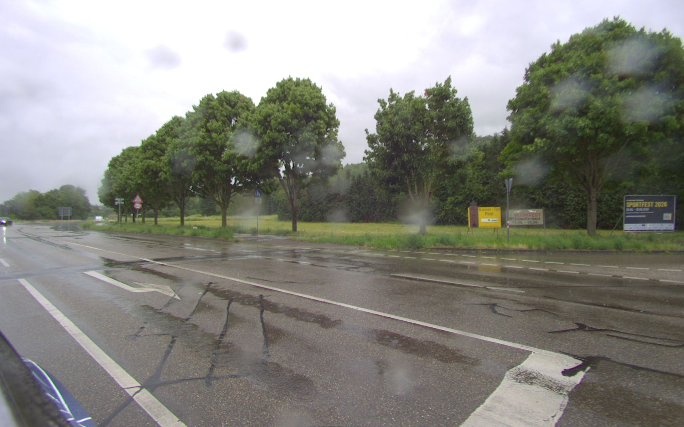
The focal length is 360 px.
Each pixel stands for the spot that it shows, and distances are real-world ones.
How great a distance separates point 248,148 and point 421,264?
13941 mm

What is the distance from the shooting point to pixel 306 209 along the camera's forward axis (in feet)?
229

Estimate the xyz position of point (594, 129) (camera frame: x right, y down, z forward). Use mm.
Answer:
(12291, -3853, 16945)

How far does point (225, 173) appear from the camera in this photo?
28.4 m

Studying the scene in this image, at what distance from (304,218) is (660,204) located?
53759mm

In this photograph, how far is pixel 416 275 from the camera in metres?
21.5

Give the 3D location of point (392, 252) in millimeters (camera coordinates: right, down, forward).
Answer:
(2587, 1785, 16393)

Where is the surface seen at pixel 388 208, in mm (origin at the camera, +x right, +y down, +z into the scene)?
(8285, -532, 56468)

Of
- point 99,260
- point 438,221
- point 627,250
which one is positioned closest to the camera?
point 99,260

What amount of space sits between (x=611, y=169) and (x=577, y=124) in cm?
517

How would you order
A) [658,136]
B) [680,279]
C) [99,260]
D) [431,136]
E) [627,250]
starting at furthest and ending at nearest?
[431,136], [658,136], [627,250], [99,260], [680,279]

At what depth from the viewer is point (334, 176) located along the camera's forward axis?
2638 centimetres

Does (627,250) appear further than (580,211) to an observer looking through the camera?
No

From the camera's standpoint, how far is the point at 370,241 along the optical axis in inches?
698

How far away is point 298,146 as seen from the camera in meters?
23.1

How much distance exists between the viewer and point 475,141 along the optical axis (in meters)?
20.5

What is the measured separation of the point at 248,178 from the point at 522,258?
27.0 meters

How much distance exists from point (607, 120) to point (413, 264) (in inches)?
442

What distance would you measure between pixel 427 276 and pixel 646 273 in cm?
1262

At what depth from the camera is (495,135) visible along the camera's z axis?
47.6m

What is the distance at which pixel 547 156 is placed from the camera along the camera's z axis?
20761mm

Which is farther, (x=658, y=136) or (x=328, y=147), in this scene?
(x=328, y=147)
